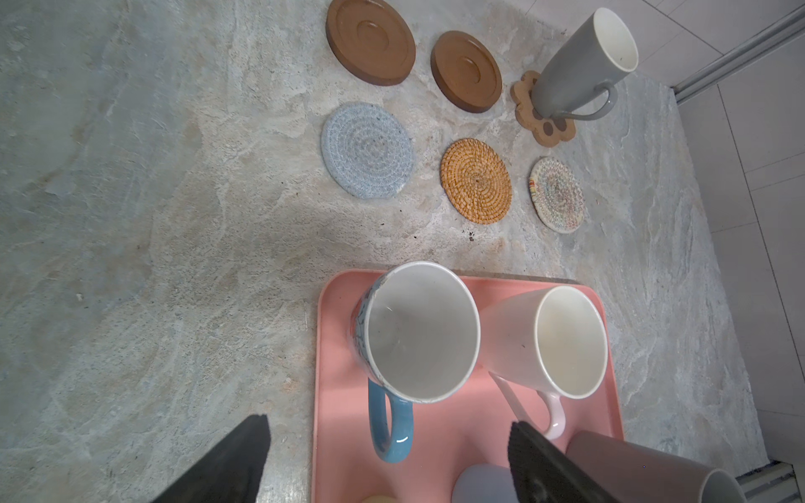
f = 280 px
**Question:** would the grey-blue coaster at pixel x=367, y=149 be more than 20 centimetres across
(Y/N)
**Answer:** N.

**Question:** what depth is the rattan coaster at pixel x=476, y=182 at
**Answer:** About 35.8 centimetres.

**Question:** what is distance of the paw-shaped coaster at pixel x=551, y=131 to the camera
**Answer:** About 43.4 centimetres.

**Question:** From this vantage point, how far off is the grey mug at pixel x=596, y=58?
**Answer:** About 33.9 centimetres.

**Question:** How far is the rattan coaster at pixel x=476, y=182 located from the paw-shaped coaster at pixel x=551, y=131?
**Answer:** About 18.5 centimetres.

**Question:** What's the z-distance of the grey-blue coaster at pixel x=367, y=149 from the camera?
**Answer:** About 30.6 centimetres.

